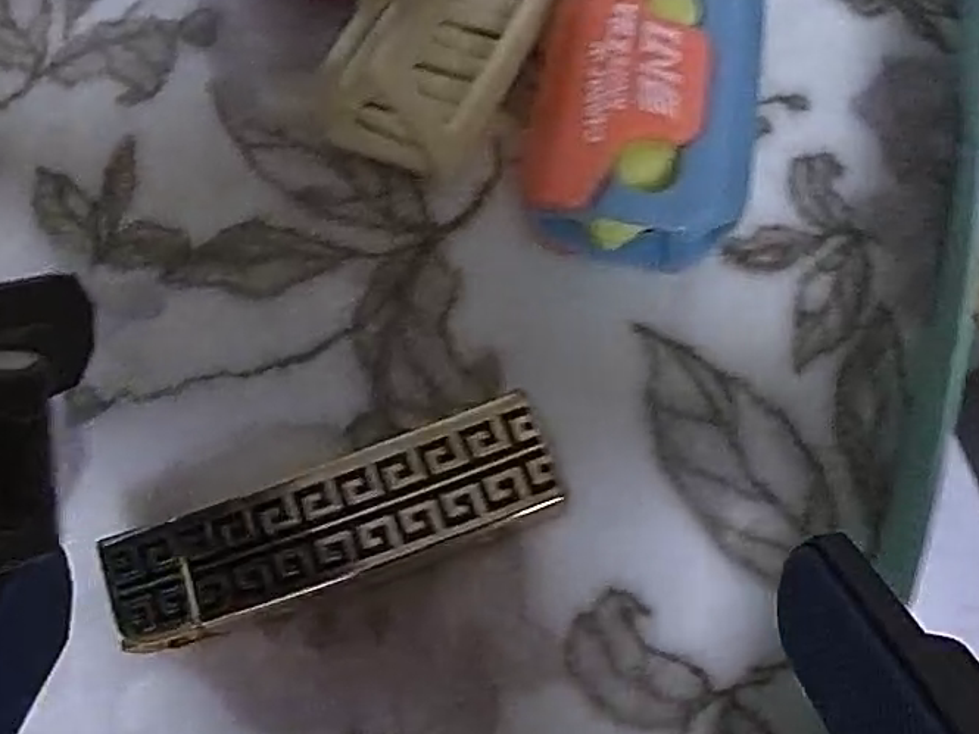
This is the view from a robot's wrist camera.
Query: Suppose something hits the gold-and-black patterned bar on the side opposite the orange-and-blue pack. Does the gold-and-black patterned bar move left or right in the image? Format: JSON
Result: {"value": "right"}
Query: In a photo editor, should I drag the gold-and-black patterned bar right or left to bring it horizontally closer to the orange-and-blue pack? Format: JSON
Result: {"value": "right"}
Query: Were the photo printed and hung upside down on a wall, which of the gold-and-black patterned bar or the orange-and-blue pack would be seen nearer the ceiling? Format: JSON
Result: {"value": "the gold-and-black patterned bar"}
